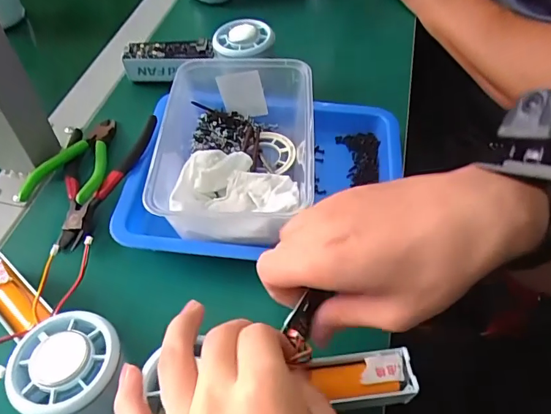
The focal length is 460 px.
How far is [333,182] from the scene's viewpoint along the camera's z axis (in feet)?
1.303

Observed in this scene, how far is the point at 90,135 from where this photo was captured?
16.88 inches

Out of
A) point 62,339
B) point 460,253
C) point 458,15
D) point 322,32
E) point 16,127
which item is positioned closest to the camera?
point 460,253

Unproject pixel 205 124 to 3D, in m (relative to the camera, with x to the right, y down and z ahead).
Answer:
(-0.064, -0.075, 0.419)

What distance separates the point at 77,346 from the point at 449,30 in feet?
1.647

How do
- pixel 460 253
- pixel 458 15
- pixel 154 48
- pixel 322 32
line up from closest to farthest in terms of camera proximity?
pixel 460 253
pixel 154 48
pixel 458 15
pixel 322 32

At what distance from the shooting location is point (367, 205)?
24.2 cm

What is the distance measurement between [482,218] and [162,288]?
0.245 metres

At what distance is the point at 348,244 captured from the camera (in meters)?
0.233

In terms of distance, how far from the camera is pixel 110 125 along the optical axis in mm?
434

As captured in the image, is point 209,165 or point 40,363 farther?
point 209,165

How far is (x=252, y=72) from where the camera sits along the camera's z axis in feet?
1.318

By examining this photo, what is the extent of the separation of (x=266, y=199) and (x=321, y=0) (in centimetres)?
39.7

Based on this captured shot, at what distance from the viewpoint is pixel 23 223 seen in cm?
38.0

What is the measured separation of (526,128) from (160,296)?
0.920 feet

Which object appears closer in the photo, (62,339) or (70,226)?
(62,339)

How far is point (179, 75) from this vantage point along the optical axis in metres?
0.388

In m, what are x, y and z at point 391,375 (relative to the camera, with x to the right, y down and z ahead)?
(0.066, 0.096, 0.264)

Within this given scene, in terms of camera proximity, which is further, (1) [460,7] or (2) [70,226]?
(1) [460,7]

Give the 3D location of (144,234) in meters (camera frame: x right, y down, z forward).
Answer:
(-0.095, 0.020, 0.334)

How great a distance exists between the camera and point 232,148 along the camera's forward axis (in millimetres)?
404

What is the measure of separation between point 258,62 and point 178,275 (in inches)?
7.48

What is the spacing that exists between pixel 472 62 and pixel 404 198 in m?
0.383
